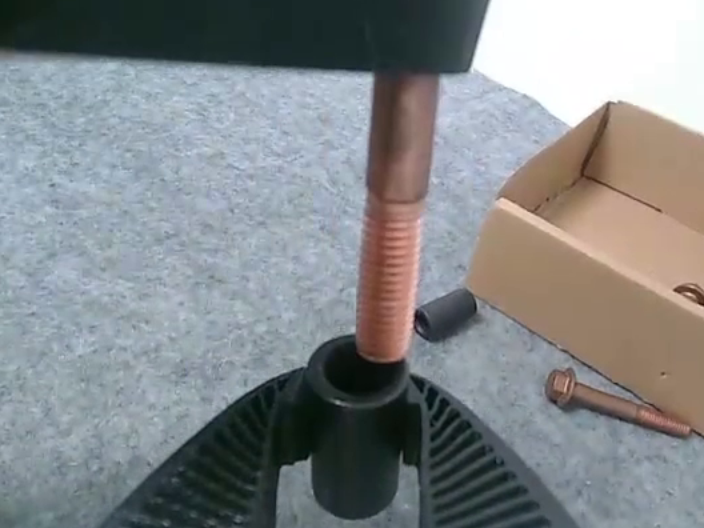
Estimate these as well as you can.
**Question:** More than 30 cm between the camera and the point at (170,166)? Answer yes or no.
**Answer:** yes

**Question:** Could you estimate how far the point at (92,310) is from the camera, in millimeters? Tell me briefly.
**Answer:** The camera sees the point at (92,310) at a depth of 318 mm.

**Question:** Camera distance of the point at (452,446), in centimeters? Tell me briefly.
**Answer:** The distance from the camera to the point at (452,446) is 10.1 cm.

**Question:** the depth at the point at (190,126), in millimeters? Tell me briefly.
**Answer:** The distance from the camera to the point at (190,126) is 441 mm.

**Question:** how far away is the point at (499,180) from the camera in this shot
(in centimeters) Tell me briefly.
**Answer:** The estimated depth of the point at (499,180) from the camera is 42.5 cm.

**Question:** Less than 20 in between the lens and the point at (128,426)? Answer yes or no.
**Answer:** yes

